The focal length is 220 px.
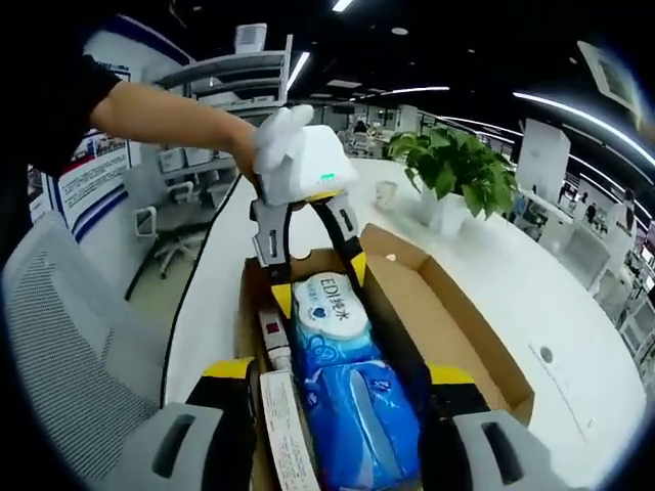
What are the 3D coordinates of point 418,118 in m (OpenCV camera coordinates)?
(2.384, -4.299, 5.045)

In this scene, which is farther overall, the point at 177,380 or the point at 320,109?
the point at 320,109

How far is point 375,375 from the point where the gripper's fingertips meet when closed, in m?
0.081

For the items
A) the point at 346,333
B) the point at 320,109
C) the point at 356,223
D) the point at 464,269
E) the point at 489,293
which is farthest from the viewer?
the point at 320,109

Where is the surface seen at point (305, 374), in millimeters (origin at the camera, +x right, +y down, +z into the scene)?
(-32, 113, 196)

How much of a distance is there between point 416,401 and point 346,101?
694.9 cm

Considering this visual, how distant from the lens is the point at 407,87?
4127mm

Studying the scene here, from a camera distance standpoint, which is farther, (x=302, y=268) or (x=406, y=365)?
(x=302, y=268)

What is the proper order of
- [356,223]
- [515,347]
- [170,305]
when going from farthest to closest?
[170,305] → [515,347] → [356,223]

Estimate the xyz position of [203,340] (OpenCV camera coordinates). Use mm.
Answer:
(-191, 110, 251)

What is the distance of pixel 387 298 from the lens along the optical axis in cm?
22.4

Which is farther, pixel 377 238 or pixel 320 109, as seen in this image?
pixel 320 109

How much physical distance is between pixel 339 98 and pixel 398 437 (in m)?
6.970

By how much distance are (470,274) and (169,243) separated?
7.224 feet

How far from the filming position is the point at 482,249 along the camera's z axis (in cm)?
51.9

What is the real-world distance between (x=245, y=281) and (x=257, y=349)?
0.080 metres

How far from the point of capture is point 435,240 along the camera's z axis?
1.728 feet

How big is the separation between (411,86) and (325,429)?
6.443 meters

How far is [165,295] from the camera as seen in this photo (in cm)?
124.5

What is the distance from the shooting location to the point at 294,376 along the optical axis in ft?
0.692

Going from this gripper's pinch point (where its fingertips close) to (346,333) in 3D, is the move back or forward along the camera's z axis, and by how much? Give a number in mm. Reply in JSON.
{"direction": "forward", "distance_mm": 85}

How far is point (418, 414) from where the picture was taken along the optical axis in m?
0.152

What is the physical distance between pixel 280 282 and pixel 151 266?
2.091 metres

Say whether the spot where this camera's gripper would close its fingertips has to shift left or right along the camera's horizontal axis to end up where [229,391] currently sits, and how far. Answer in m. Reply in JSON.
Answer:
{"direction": "left", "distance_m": 0.056}

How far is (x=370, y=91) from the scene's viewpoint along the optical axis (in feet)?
15.786

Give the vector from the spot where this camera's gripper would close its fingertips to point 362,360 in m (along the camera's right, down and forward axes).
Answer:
(0.015, 0.045, 0.078)

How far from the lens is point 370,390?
16.9 centimetres
